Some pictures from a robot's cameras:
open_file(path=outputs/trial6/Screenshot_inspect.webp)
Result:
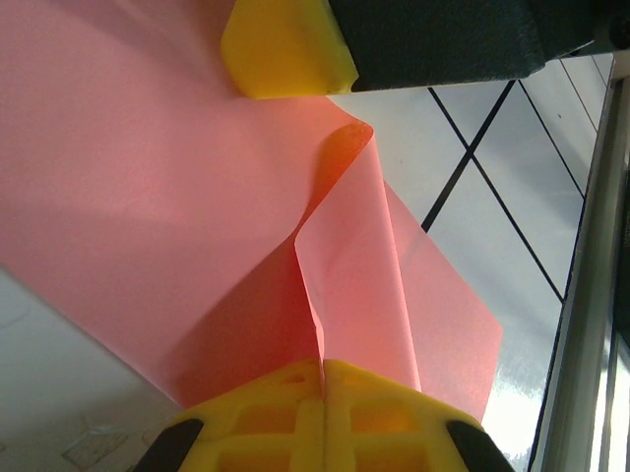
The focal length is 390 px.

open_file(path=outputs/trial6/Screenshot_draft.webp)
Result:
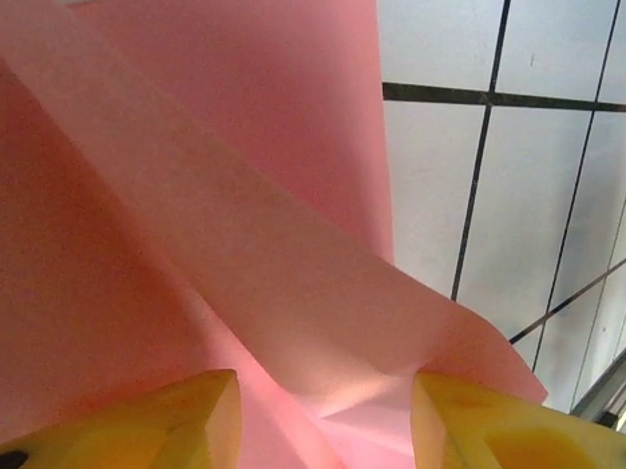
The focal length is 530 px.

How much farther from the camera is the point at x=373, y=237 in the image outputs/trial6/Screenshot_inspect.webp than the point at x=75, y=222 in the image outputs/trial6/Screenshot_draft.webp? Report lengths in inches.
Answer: 1.9 inches
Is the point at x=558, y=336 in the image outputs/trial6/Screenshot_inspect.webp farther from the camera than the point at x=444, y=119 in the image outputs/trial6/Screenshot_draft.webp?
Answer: yes
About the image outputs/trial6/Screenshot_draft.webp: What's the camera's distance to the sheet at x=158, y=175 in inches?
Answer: around 3.0 inches
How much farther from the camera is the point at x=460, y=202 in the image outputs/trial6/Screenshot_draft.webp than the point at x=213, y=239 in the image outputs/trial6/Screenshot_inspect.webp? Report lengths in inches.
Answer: 2.5 inches
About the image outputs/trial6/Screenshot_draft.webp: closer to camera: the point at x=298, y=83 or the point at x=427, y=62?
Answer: the point at x=298, y=83
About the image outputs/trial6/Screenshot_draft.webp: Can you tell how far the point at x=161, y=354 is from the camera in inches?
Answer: around 3.6 inches
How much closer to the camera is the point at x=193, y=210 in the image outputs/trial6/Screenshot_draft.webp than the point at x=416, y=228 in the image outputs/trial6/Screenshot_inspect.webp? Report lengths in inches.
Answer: 2.5 inches
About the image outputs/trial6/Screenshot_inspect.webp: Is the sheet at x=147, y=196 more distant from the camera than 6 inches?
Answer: no
